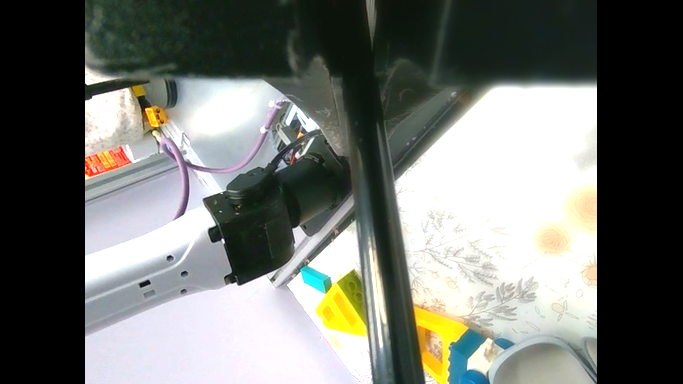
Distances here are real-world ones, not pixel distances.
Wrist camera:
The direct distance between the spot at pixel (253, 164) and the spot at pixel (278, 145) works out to 8.6 cm.
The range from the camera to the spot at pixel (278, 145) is 49.0 cm.
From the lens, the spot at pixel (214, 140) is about 61.2 cm away.
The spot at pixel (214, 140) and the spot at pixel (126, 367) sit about 35.2 cm from each other.
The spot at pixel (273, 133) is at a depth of 48.9 cm.
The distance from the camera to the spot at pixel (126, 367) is 54.6 cm.
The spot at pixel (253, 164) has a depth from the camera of 55.9 cm.
